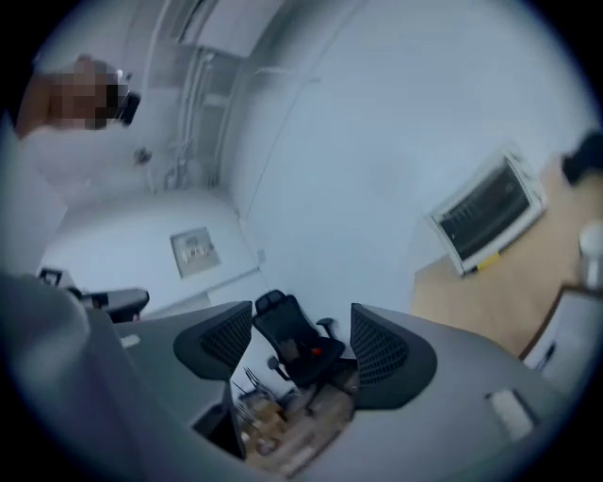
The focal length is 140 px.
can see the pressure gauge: Nope
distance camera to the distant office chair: 115.9 centimeters
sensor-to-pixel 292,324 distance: 132.3 centimeters
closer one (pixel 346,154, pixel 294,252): Pixel 346,154
